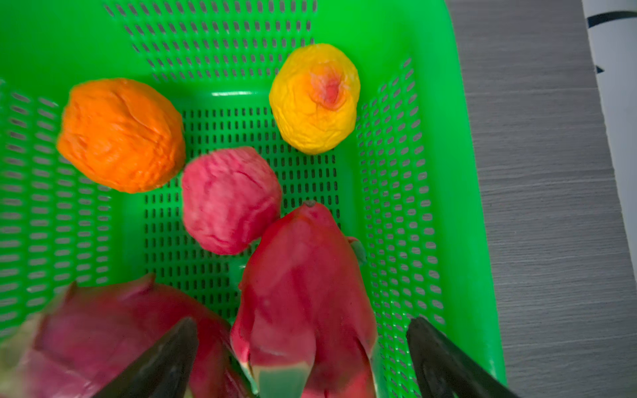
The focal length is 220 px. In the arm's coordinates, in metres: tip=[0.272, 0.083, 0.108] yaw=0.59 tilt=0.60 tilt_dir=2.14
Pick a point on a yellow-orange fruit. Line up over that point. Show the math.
Yellow-orange fruit: at (120, 140)
Going straight down, the gripper lands at: (309, 322)
Offset right in the image: about -0.115 m
Offset up in the image: about 0.088 m
Image right, in the arm's axes = (cos(yaw), sin(yaw)) = (cos(0.59), sin(0.59)) = (0.831, 0.556)
Image up, in the arm's axes = (-sin(yaw), cos(yaw)) = (-0.556, 0.831)
Move = offset right * image right + offset up * image up = -0.115 * (0.831, 0.556) + 0.088 * (-0.556, 0.831) = (-0.144, 0.009) m
New position = tip + move = (0.272, 0.083) + (-0.144, 0.009) = (0.128, 0.092) m
Length of the move = sqrt((-0.144)^2 + 0.009^2) = 0.144 m
Lined up to begin with (within 0.02 m)? 0.144 >= 0.02, so no
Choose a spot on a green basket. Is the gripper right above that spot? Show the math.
Green basket: at (209, 51)
Going straight down, the gripper lands at: (309, 322)
Offset right in the image: about -0.077 m
Offset up in the image: about 0.164 m
Image right, in the arm's axes = (cos(yaw), sin(yaw)) = (cos(0.59), sin(0.59)) = (0.831, 0.556)
Image up, in the arm's axes = (-sin(yaw), cos(yaw)) = (-0.556, 0.831)
Move = offset right * image right + offset up * image up = -0.077 * (0.831, 0.556) + 0.164 * (-0.556, 0.831) = (-0.155, 0.093) m
New position = tip + move = (0.272, 0.083) + (-0.155, 0.093) = (0.117, 0.176) m
Length of the move = sqrt((-0.155)^2 + 0.093^2) = 0.181 m
Lined up (within 0.02 m)? 0.181 >= 0.02, so no
